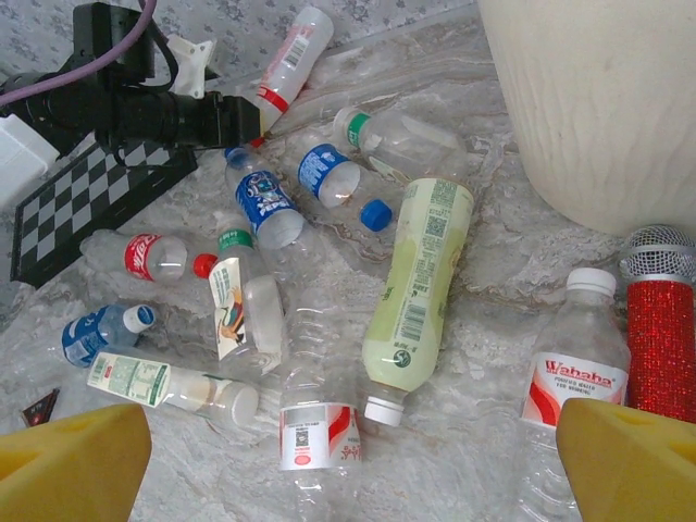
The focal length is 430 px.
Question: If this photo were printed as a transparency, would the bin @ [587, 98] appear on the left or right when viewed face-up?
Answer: right

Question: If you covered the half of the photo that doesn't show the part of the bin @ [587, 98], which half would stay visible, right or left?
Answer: right

